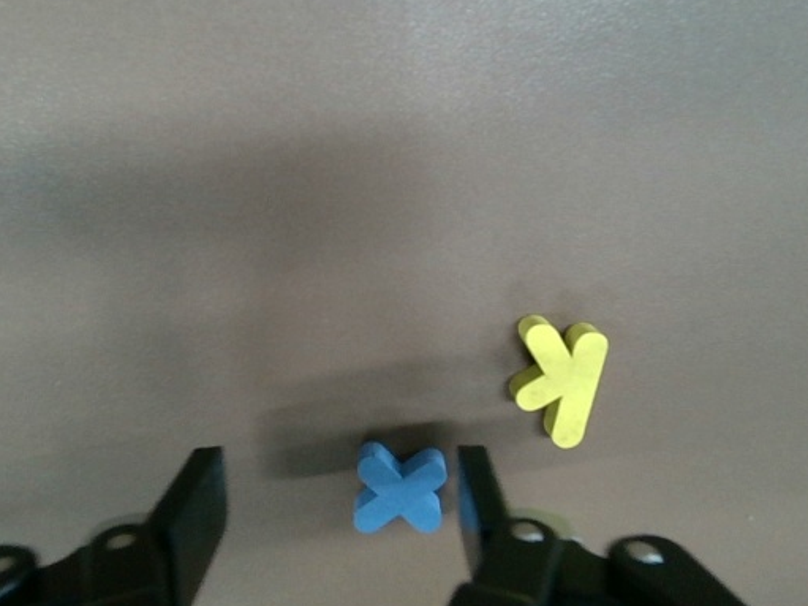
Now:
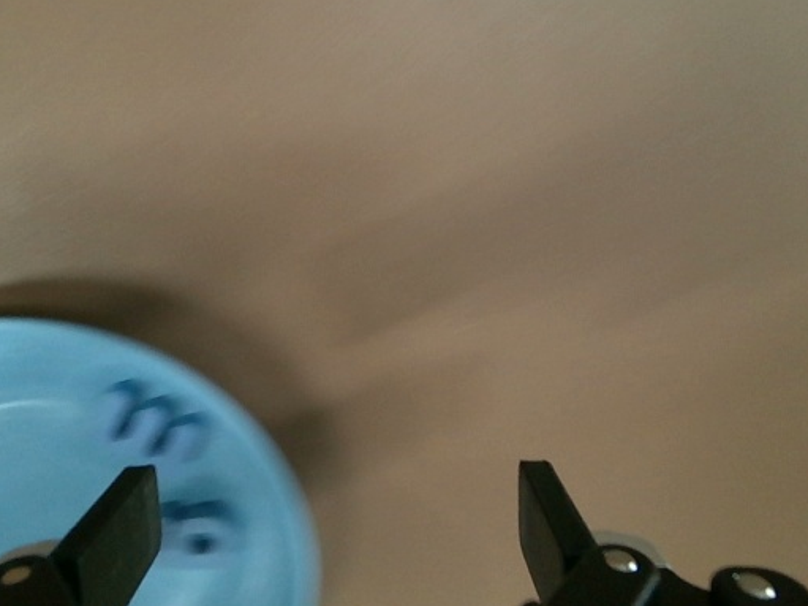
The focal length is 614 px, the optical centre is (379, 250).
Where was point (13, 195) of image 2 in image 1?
out of view
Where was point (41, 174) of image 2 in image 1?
out of view
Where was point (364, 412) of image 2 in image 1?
out of view
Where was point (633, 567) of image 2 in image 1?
on the gripper
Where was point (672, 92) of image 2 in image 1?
[259, 11]
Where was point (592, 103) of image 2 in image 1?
out of view
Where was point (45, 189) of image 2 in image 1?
out of view
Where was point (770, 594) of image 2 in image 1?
on the gripper
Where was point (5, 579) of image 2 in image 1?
on the gripper
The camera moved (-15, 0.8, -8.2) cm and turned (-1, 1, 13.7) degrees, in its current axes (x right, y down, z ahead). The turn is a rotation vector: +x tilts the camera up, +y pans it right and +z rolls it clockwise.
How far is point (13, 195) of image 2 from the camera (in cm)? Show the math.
Match in image 1: out of view, so can't triangulate
Depth ≈ 20.8 cm
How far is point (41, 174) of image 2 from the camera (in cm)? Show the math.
Match in image 1: out of view, so can't triangulate
Depth ≈ 20.7 cm
